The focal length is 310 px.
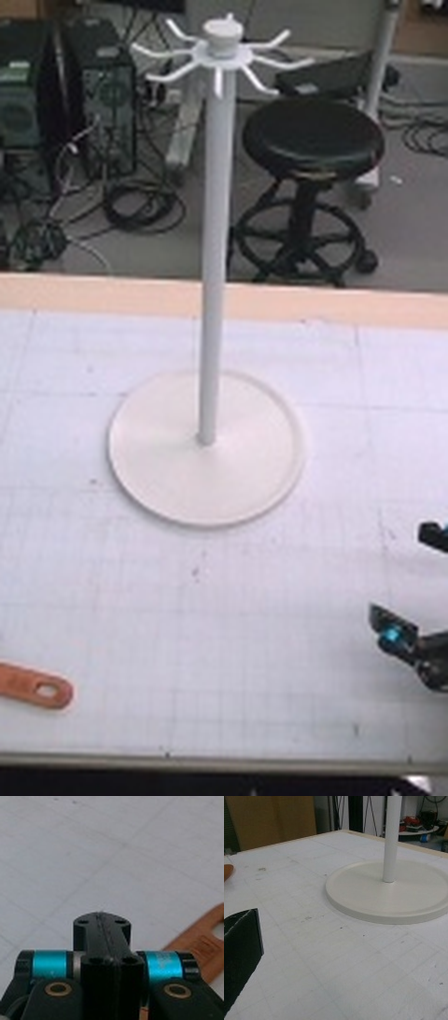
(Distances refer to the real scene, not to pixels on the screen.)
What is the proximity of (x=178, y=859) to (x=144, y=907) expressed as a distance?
4.6 centimetres

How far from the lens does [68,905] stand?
16.9cm

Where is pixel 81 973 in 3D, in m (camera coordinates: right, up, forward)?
(-0.007, -0.015, 0.071)

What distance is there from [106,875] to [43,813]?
0.243ft

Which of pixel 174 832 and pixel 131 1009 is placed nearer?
pixel 131 1009

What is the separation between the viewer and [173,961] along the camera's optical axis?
7.8cm

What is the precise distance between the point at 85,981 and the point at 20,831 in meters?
0.163

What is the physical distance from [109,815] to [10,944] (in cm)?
12.2

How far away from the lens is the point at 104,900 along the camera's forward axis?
0.175 meters

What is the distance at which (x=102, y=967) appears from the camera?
0.228 ft

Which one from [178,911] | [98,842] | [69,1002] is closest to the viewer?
[69,1002]

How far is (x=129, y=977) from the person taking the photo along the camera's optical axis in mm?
70

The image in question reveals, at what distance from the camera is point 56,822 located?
8.49 inches

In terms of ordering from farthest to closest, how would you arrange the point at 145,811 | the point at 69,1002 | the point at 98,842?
1. the point at 145,811
2. the point at 98,842
3. the point at 69,1002

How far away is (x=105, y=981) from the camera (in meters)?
0.070

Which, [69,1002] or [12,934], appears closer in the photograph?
[69,1002]

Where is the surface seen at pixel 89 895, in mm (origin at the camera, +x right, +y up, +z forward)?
(-13, 7, 175)

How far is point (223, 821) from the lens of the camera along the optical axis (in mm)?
230

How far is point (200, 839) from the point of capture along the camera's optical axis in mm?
215

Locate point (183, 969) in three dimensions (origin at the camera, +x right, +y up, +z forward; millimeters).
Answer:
(17, -15, 77)

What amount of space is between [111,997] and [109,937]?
0.057 ft

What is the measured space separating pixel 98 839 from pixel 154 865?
0.041 meters

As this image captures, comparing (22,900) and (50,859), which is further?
(50,859)
